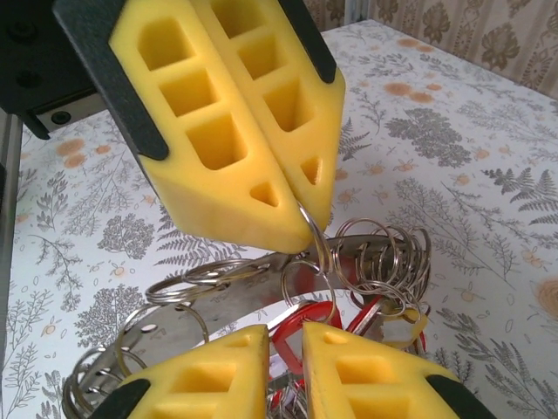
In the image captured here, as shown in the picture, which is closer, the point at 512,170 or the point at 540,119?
the point at 512,170

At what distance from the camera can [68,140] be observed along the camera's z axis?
500 mm

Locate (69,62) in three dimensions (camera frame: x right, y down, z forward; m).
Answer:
(-0.060, -0.041, 0.095)

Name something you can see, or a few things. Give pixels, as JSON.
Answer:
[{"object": "red key", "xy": [316, 308]}, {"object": "keyring", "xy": [203, 278]}, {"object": "yellow key", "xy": [412, 321]}]

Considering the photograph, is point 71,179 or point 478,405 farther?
point 71,179

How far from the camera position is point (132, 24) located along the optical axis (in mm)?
69

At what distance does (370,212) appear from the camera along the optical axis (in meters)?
0.357

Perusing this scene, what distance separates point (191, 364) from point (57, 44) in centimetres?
8.7

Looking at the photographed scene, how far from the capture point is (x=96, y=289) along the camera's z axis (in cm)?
31.9

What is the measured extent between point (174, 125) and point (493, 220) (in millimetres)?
356

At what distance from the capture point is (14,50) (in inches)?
3.29

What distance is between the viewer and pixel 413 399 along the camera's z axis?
57mm

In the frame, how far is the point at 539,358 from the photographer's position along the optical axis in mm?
247

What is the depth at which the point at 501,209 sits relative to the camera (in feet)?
1.136

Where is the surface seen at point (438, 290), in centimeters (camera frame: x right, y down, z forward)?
(13.5, 6.9, 29.0)

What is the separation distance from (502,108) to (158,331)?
1.712ft

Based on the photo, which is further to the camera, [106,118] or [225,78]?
[106,118]

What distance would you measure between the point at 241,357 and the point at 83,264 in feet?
1.089
